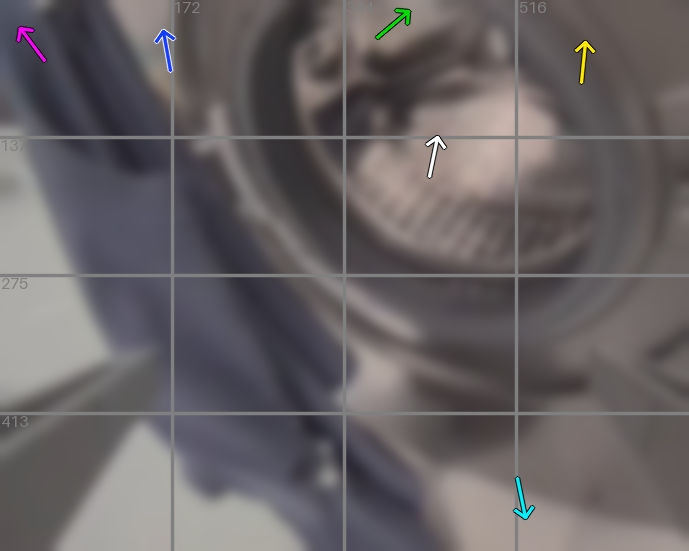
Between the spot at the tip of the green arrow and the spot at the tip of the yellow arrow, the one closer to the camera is the spot at the tip of the yellow arrow.
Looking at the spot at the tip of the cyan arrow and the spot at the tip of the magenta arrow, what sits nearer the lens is the spot at the tip of the magenta arrow.
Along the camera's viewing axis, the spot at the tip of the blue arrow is 37.2 centimeters out.
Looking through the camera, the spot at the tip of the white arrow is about 63.7 centimeters away.
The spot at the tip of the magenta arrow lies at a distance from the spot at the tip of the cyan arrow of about 65.9 centimeters.
